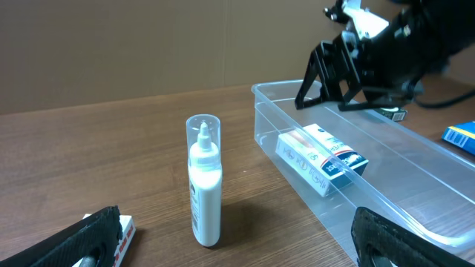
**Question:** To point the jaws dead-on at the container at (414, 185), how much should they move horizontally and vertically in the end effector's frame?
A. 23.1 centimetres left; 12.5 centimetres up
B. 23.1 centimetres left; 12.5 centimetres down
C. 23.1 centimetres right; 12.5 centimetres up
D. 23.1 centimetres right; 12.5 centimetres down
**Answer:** D

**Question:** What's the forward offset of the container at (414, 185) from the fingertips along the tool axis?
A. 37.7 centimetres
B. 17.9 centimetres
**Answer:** B

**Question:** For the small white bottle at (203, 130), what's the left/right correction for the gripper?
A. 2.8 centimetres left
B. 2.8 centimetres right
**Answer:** A

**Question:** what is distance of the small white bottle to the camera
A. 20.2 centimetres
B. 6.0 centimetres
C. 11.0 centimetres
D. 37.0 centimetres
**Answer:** A

